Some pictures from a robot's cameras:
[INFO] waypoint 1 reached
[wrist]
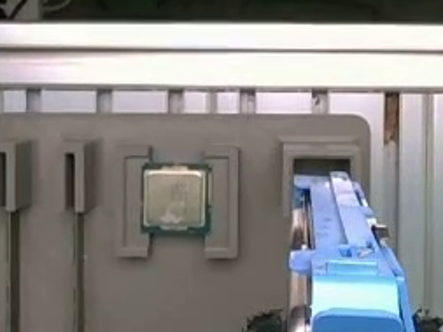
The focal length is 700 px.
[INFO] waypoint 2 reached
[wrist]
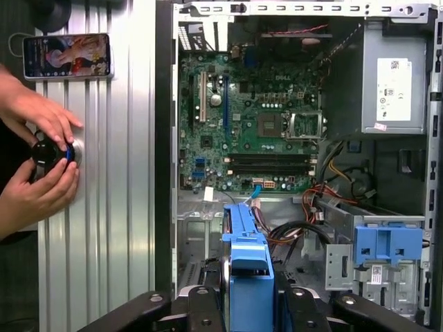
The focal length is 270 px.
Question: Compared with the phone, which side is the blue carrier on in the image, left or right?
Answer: Right

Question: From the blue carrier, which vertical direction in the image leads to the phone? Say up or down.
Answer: Up

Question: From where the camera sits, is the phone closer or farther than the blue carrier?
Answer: Farther

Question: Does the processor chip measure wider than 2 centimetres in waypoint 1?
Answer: Yes

